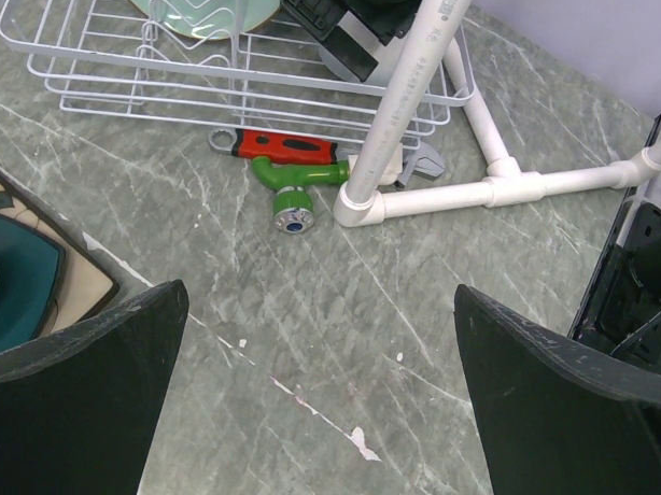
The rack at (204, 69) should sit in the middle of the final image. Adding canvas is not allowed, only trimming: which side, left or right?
right
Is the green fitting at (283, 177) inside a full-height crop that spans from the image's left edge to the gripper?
yes
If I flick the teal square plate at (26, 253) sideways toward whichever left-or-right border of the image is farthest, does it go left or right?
right
